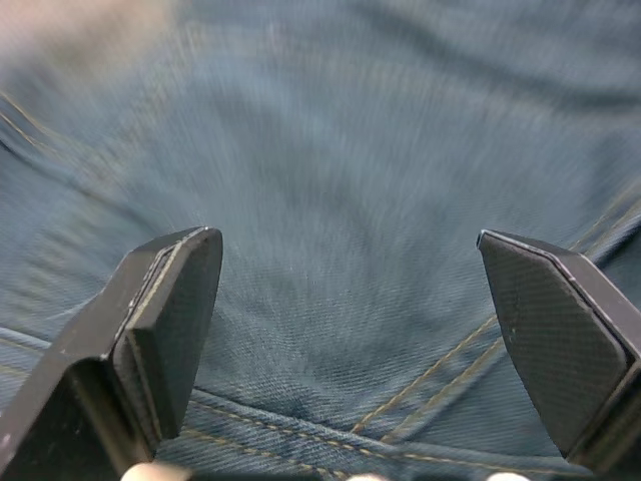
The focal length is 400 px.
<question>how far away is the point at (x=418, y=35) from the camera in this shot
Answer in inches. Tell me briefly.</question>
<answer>About 7.1 inches.</answer>
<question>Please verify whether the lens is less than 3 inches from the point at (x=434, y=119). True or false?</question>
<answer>false</answer>
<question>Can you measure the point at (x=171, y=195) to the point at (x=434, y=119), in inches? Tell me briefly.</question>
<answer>Around 4.1 inches.</answer>
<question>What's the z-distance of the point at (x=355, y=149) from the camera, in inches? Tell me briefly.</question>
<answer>Estimated at 5.9 inches.</answer>
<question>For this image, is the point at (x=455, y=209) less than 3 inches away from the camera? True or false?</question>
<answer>false</answer>
